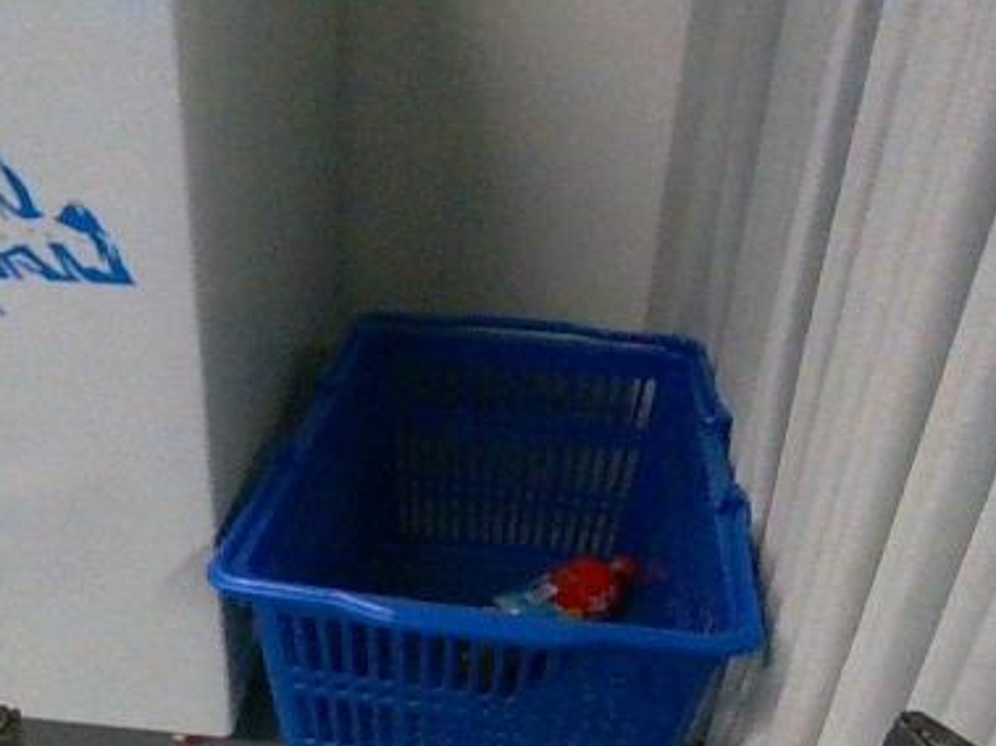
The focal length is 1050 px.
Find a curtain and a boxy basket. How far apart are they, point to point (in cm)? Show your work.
Curtain: at (989, 397), depth ≈ 41.6 cm
Boxy basket: at (490, 710), depth ≈ 74.5 cm
Offset in the image plane ≈ 24.5 cm
Depth offset = 74.5 − 41.6 = 32.9 cm
Total distance = √(offset in the image plane² + depth offset²) = √(24.5² + 32.9²) = 41.0 cm
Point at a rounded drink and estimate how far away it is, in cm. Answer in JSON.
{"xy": [584, 584], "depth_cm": 93.0}
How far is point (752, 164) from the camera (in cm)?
78.1
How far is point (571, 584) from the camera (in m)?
0.930
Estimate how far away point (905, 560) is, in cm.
47.4
